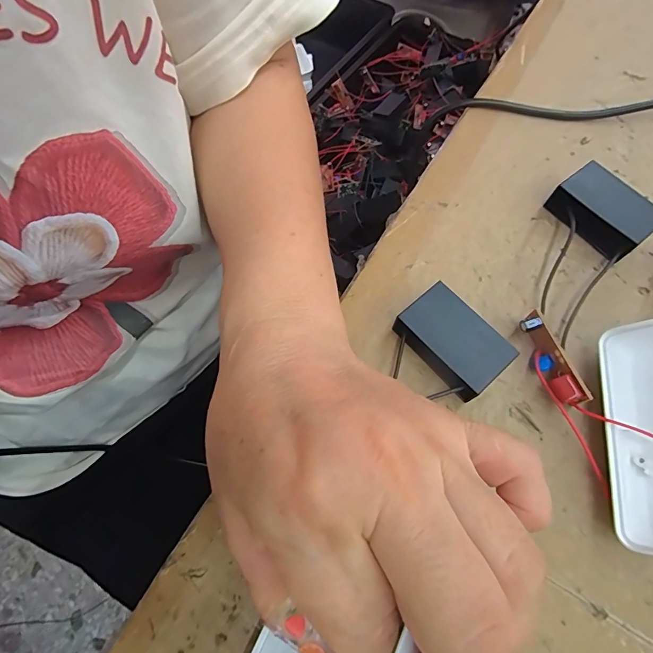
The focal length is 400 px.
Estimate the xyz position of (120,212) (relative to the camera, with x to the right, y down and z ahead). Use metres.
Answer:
(-0.096, -0.053, 0.187)

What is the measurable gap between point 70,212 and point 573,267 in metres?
0.24

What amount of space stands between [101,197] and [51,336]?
105 millimetres

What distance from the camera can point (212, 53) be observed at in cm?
19.4

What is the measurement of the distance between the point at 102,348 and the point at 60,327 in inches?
1.01

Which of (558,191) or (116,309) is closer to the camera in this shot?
(558,191)

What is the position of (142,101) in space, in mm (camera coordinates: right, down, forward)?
(-79, -96, 172)

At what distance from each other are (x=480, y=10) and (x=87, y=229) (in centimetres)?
98.2

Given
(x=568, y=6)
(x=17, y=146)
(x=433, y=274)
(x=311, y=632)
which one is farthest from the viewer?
(x=568, y=6)

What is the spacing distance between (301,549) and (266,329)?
7.5 cm

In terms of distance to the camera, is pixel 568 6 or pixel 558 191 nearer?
pixel 558 191

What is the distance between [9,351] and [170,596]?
6.29 inches

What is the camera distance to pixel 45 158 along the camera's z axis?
0.16m

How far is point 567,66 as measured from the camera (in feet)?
0.91

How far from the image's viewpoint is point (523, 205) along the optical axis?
22.9 centimetres

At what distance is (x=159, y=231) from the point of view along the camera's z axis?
0.682ft

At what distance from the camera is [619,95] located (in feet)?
0.86

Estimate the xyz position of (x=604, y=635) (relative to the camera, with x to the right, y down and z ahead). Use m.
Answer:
(0.105, 0.116, 0.151)

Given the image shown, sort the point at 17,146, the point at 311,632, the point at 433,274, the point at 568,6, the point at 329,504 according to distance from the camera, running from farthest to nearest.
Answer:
the point at 568,6 > the point at 433,274 > the point at 17,146 > the point at 311,632 > the point at 329,504

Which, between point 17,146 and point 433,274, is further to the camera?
point 433,274

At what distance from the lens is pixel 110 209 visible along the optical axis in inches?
7.20

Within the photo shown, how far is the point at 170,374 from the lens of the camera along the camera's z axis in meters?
0.29

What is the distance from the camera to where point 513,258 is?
0.22m
